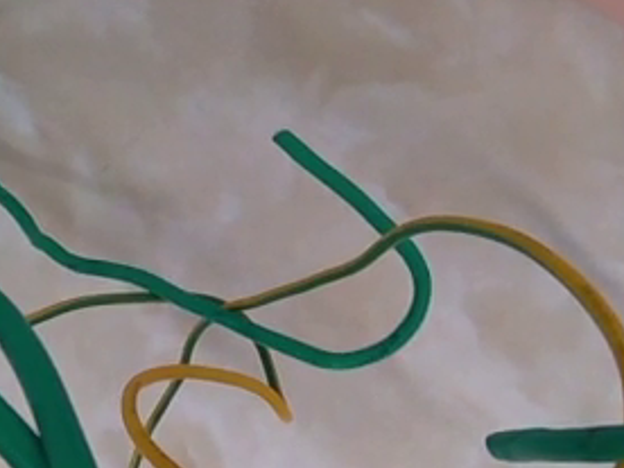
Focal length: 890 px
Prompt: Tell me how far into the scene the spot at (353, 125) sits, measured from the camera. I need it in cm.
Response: 20.8 centimeters

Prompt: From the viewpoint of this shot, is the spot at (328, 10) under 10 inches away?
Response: Yes

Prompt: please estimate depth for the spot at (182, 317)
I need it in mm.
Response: 190 millimeters

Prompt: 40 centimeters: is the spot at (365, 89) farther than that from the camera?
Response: No

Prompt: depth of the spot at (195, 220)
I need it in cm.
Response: 19.2 centimeters

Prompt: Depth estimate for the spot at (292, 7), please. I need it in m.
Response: 0.203 meters

